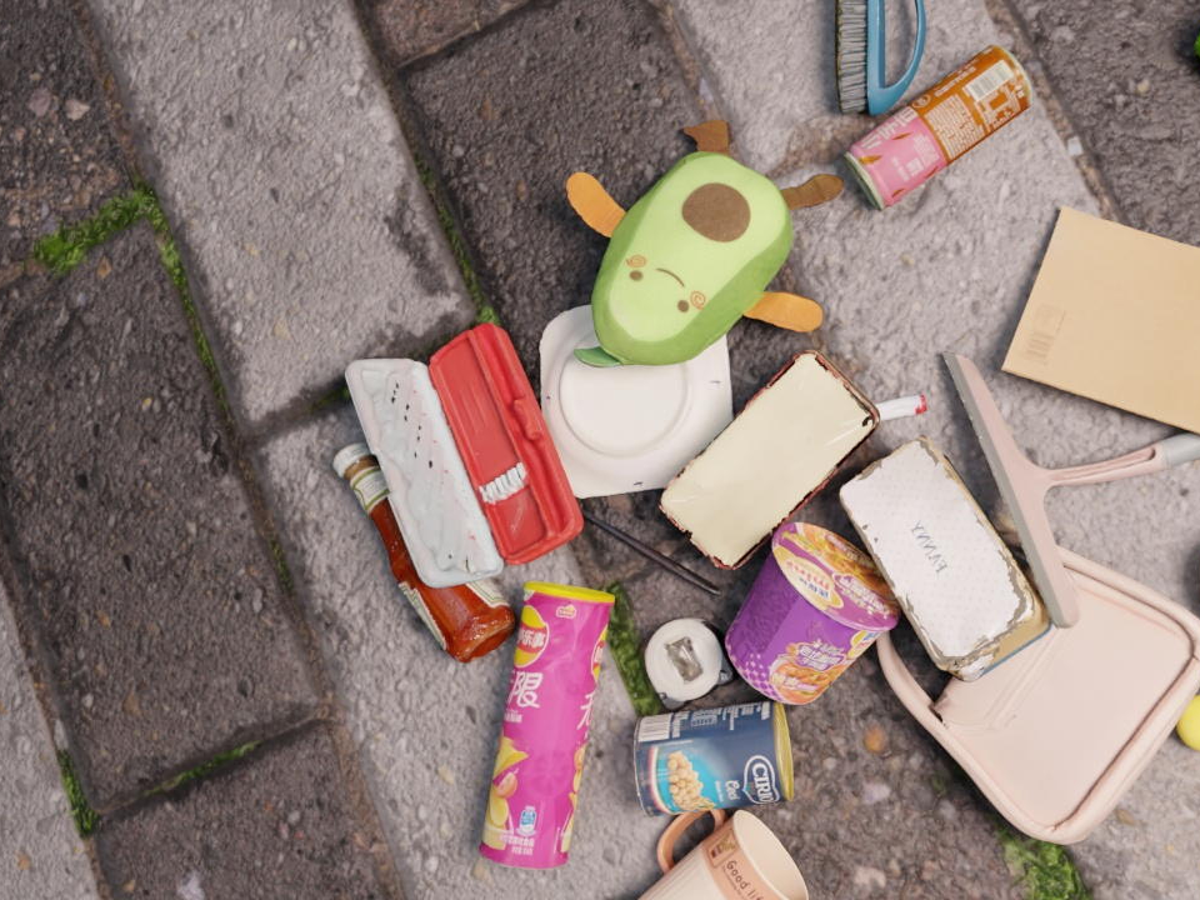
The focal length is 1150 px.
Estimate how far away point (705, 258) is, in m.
0.854
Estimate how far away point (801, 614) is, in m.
0.798
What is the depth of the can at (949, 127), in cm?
90.1
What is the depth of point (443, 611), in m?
0.910
